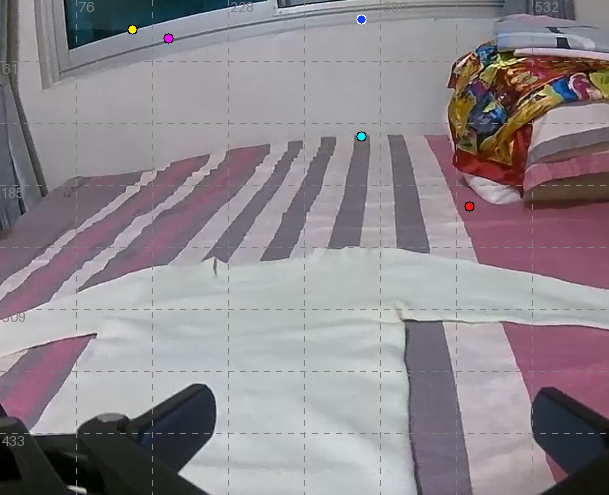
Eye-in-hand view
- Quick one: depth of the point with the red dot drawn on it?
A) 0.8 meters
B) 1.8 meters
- A
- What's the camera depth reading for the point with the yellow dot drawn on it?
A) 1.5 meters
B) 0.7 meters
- A
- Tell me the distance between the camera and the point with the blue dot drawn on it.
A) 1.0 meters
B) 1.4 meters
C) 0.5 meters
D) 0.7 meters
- B
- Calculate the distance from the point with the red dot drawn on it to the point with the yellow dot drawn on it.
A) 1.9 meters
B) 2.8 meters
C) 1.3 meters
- C
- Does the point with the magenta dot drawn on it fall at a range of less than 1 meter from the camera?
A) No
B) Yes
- A
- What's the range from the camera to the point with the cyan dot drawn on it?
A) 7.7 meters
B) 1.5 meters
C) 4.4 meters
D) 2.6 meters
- B
